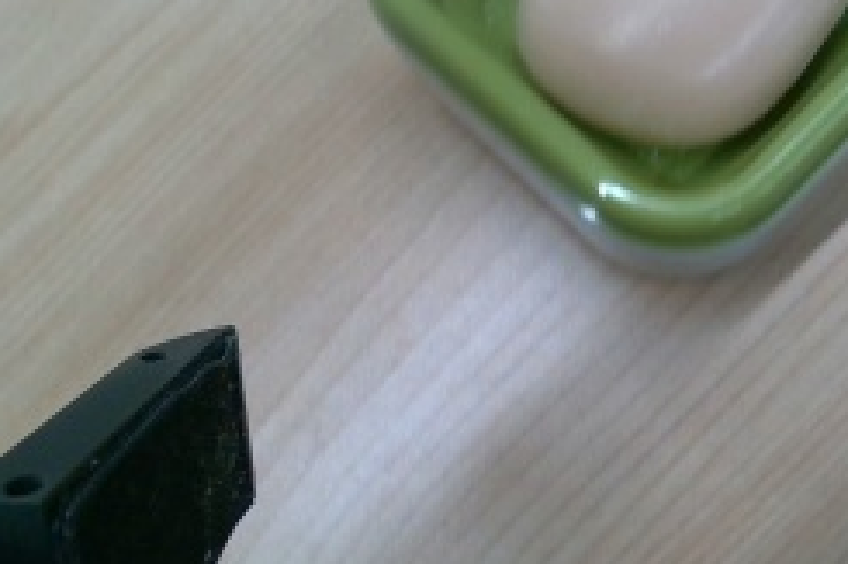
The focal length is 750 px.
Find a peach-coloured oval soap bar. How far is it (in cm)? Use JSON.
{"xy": [673, 22], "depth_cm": 12.4}
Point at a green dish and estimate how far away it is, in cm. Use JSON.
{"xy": [690, 198], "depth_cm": 12.0}
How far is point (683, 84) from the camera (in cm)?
12.6
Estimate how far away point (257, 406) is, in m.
0.168
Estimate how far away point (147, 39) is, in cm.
18.5
